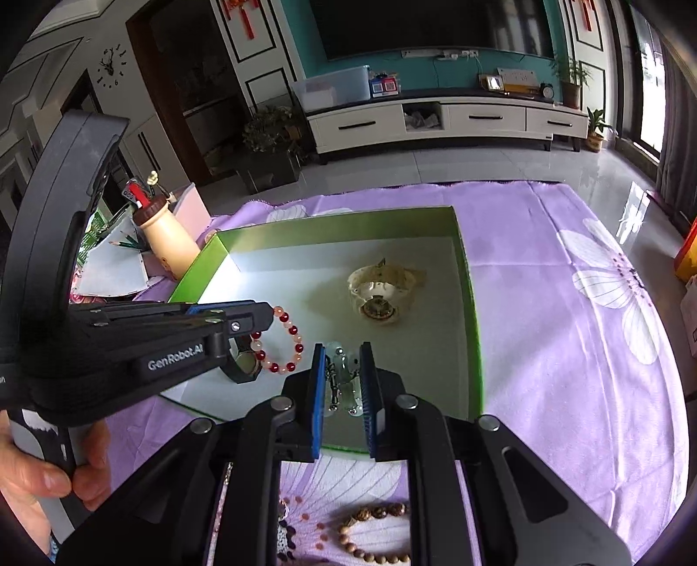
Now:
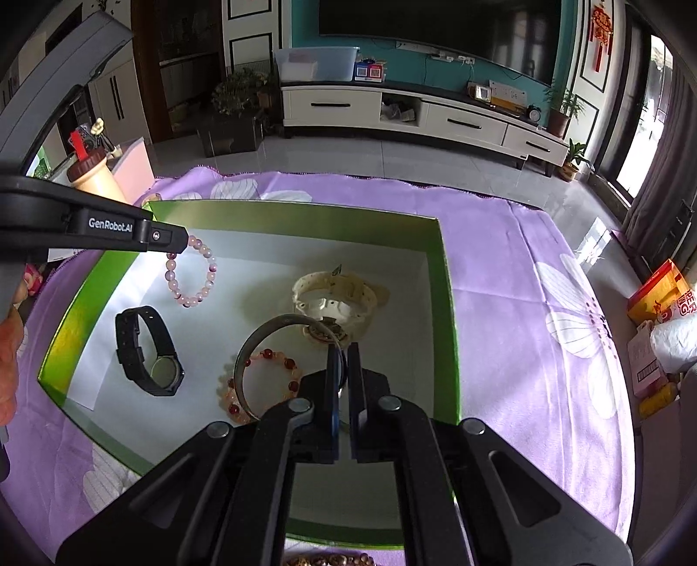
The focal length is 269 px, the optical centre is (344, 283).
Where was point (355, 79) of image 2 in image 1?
[373, 96]
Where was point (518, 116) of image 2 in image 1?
[533, 98]
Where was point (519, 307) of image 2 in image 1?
[546, 271]
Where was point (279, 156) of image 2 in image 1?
[319, 181]
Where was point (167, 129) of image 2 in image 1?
[206, 174]
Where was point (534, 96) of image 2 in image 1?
[542, 73]
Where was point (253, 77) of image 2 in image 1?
[278, 112]
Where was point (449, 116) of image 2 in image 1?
[470, 113]
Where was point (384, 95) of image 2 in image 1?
[405, 105]
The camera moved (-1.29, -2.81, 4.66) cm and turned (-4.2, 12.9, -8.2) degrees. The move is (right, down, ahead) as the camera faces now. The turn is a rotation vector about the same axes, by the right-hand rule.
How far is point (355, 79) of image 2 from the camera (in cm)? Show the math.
In image 1: (373, 96)
Lens distortion: too large to triangulate
Depth ≈ 128.2 cm
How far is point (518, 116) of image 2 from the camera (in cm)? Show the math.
In image 1: (533, 98)
Lens distortion: too large to triangulate
Depth ≈ 123.1 cm
